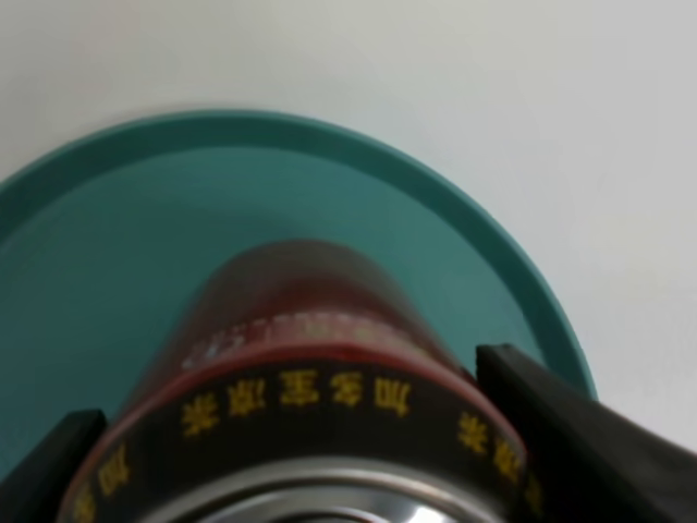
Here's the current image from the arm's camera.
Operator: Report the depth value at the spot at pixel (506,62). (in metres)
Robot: I'd estimate 0.186 m.
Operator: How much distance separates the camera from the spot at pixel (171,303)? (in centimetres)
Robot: It's 19.0 cm away.
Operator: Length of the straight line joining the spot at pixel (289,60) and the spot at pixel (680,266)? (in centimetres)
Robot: I get 12.3 cm.
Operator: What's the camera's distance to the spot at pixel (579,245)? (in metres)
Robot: Its depth is about 0.179 m.
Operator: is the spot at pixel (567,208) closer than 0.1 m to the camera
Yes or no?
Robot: No
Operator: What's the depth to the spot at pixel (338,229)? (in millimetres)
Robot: Around 191 mm.
